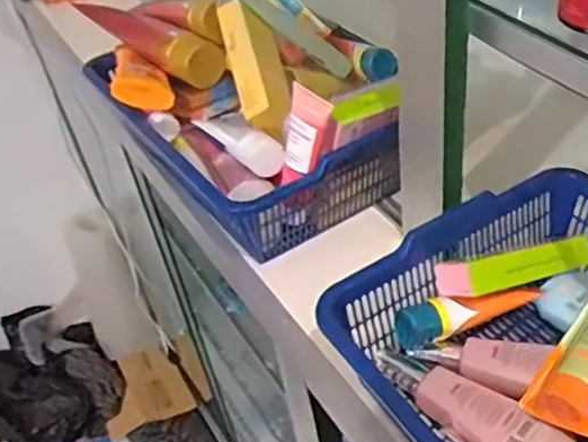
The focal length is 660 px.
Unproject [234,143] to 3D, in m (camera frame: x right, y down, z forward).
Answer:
(-0.049, -0.068, 0.605)

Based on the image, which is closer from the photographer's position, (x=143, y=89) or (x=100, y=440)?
(x=143, y=89)

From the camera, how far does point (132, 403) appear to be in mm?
1512

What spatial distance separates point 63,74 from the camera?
1.323 metres

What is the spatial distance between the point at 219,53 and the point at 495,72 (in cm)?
34.7

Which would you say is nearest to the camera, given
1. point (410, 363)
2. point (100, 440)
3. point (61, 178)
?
point (410, 363)

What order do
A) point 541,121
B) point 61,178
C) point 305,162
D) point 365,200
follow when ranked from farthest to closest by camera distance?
point 61,178 > point 541,121 > point 365,200 > point 305,162

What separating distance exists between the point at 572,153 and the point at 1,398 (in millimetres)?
1324

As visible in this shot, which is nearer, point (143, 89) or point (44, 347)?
point (143, 89)

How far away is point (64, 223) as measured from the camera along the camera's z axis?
132.0cm

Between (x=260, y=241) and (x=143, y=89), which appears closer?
(x=260, y=241)

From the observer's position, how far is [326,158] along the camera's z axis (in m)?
0.578

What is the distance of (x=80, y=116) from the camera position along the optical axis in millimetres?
1443

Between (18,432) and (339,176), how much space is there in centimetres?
117.4

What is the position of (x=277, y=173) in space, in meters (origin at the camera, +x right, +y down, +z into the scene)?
(-0.011, -0.042, 0.601)

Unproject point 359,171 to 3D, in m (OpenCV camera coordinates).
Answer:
(0.064, -0.046, 0.625)

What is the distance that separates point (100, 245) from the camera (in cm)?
144.5

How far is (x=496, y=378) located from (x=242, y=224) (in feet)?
0.807

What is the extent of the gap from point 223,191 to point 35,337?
1175 millimetres

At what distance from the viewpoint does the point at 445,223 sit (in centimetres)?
50.0

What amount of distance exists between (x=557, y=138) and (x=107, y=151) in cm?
102.6

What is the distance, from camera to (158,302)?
1553 millimetres

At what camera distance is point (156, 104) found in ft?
2.224
